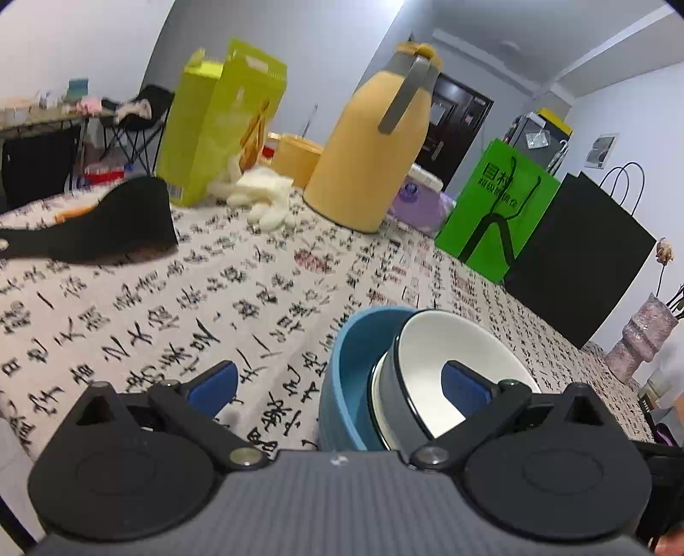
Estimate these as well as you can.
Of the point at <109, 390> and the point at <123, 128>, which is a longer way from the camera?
The point at <123, 128>
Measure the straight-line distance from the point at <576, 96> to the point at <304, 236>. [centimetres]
413.8 cm
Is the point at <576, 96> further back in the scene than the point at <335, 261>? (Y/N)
Y
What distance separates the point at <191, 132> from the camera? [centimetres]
28.4 cm
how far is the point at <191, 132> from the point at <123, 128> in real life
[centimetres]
201.7 cm
